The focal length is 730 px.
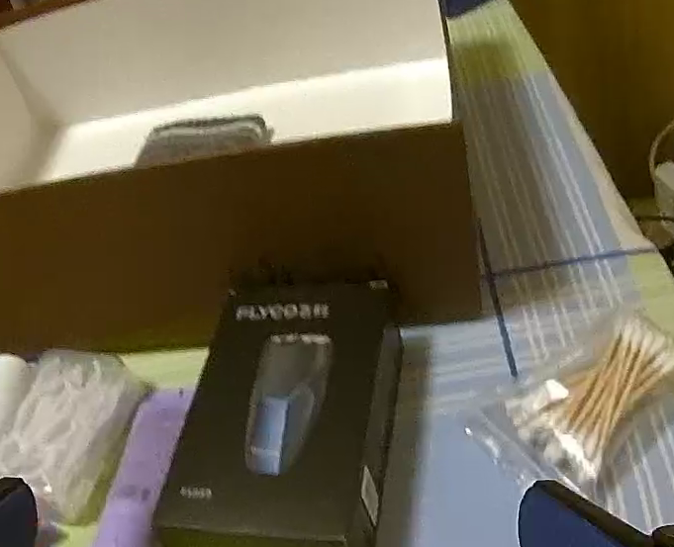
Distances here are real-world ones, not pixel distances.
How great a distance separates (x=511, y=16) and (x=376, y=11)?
0.423ft

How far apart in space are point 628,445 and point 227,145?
0.307 meters

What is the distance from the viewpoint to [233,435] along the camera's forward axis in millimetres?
291

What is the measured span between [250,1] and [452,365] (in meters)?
0.301

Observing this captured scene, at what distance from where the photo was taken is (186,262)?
34.2 cm

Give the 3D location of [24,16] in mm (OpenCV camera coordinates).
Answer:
(-234, -199, 506)

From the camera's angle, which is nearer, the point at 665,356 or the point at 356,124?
the point at 665,356

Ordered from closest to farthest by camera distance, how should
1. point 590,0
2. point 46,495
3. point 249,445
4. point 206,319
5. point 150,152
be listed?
point 249,445, point 46,495, point 206,319, point 150,152, point 590,0

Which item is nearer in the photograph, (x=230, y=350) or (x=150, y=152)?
(x=230, y=350)

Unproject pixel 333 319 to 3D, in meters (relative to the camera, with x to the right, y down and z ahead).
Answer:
(-0.002, 0.020, 0.325)

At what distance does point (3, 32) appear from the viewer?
1.681ft

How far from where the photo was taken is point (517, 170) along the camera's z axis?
1.417 ft

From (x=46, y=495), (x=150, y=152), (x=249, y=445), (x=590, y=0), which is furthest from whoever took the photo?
(x=590, y=0)

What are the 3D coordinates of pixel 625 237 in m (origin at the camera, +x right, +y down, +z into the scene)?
(0.155, -0.020, 0.379)

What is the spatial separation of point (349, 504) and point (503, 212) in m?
0.211

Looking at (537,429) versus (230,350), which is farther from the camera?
(230,350)

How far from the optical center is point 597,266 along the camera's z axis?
1.213 feet

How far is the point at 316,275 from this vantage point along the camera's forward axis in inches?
13.56

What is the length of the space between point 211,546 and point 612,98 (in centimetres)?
74.7

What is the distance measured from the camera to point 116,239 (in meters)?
0.332

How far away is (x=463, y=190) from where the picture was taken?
302mm

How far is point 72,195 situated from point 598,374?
0.791ft

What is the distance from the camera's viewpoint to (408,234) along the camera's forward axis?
1.058 ft
